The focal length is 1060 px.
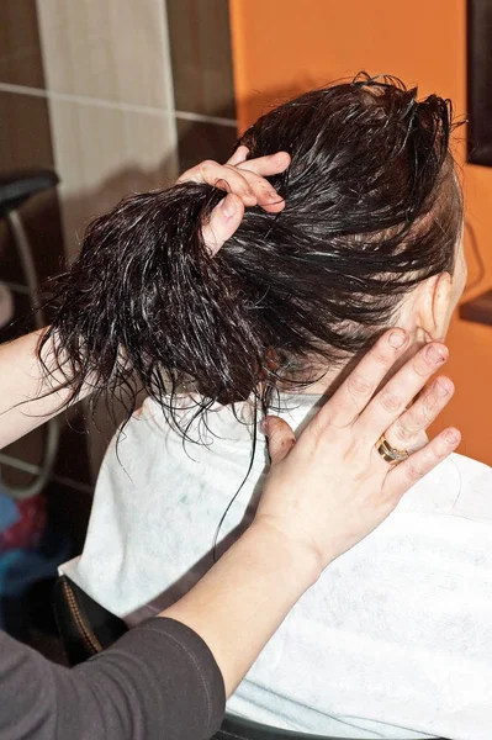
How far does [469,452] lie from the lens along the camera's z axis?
2.04m

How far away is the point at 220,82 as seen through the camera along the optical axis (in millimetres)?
2158

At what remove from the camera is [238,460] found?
1397mm

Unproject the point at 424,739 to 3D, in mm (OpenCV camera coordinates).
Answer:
(208, 430, 1232)

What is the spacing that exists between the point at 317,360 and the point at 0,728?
614mm

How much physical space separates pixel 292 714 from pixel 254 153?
0.72 metres

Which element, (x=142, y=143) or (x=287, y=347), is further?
(x=142, y=143)

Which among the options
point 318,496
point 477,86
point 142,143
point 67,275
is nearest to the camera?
point 318,496

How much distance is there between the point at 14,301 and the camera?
9.29 ft

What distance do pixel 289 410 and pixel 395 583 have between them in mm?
252

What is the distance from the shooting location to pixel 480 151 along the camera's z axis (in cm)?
177

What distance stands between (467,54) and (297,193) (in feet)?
2.24

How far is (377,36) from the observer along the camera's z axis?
1.85 metres

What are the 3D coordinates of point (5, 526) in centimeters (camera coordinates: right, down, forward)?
(-68, 44, 298)

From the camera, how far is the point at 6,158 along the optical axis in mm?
2652

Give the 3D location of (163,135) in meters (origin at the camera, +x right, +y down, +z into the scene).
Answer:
(-0.18, -0.52, 2.35)

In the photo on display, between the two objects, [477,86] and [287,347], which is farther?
[477,86]

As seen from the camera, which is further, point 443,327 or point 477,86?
point 477,86

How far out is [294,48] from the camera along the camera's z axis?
199 cm

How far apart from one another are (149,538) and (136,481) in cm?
9

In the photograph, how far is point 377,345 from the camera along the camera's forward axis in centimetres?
105

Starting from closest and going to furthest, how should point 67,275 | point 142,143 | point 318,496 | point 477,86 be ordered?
1. point 318,496
2. point 67,275
3. point 477,86
4. point 142,143

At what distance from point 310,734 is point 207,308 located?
0.48 m
